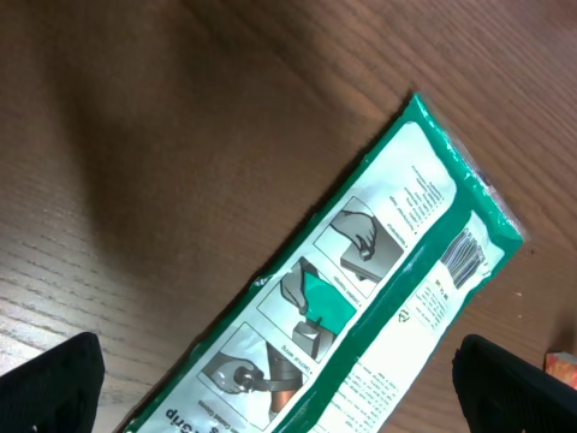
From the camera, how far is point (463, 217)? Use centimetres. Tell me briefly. Around 26.4 cm.
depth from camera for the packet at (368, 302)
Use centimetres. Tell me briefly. Around 23.6 cm.
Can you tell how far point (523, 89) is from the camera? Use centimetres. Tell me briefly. Its depth is about 30.2 cm.
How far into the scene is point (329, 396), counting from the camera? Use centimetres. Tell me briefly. I'd say 22.9 cm.
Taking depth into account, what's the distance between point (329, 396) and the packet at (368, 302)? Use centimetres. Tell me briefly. Close to 5.9 cm.
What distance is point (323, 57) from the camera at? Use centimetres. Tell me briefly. It's roughly 23.2 cm from the lens.
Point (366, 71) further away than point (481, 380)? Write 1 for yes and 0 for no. 1
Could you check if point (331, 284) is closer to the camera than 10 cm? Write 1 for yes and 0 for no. 0
